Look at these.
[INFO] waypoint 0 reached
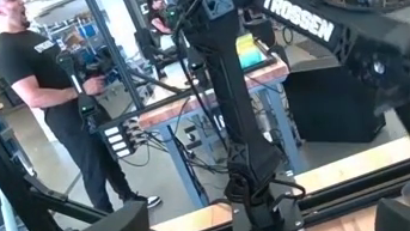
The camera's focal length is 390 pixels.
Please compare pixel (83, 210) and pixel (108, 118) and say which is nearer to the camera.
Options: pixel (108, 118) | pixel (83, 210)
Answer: pixel (83, 210)
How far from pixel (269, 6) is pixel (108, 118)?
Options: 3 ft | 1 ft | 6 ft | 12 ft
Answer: 6 ft
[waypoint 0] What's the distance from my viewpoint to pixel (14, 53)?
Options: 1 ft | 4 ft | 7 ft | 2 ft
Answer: 7 ft
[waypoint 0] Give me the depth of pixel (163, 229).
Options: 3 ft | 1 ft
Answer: 3 ft
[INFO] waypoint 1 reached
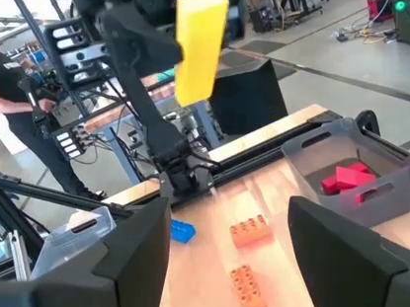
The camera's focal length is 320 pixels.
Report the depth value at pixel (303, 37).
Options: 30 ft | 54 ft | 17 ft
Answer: 17 ft
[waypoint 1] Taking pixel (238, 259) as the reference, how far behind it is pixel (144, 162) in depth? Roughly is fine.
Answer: 6 ft.
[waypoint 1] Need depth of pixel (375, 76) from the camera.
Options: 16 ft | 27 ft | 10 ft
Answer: 10 ft
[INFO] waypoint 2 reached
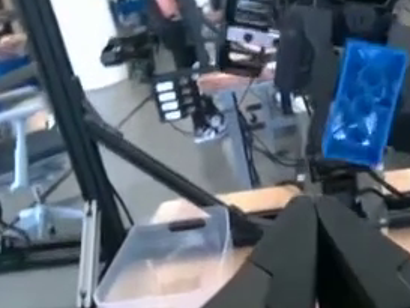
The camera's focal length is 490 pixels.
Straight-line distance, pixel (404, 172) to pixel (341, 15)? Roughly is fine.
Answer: 2 ft.
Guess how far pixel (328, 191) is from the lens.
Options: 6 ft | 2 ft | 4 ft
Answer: 2 ft
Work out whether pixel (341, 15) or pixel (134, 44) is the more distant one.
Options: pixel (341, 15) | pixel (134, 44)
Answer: pixel (134, 44)
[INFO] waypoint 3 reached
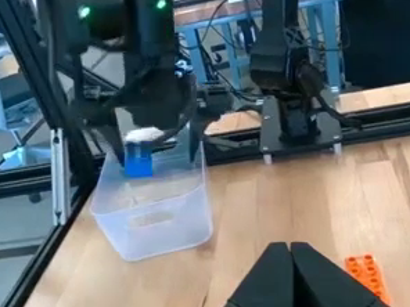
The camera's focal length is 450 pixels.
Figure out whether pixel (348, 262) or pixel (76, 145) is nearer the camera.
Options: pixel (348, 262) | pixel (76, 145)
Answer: pixel (348, 262)
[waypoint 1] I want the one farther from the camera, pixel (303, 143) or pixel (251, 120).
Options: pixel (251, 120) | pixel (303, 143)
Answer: pixel (251, 120)
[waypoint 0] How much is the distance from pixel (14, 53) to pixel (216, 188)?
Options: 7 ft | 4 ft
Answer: 4 ft
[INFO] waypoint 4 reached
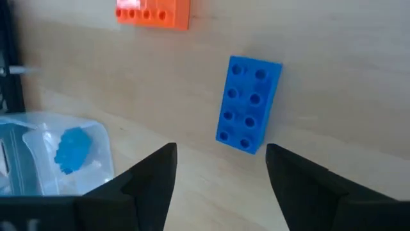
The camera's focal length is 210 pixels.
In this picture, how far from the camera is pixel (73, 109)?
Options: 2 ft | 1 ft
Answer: 1 ft
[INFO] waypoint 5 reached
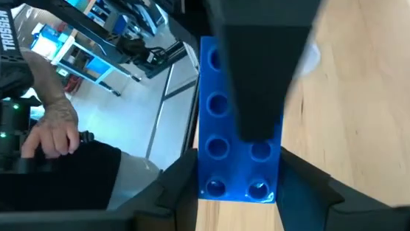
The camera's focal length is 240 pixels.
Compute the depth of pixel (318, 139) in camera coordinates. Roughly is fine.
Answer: 1 ft.
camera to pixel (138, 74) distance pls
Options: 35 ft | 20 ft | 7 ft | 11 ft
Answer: 11 ft
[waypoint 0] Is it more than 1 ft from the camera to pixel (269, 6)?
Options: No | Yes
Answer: Yes
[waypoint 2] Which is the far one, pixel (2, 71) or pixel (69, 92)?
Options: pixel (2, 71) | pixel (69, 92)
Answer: pixel (2, 71)
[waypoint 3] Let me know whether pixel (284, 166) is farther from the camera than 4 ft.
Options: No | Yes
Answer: No
